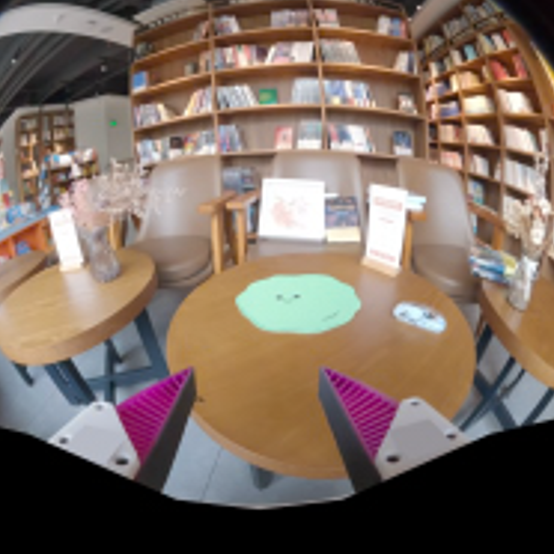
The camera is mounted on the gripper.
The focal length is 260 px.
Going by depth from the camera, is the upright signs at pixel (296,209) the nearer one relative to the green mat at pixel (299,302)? no
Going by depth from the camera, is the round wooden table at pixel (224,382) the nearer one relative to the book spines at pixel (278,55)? yes
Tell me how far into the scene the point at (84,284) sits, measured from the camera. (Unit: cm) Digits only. 59.0
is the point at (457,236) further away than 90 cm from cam yes
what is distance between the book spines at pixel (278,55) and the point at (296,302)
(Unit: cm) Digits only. 207.6
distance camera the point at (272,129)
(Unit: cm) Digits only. 209.0
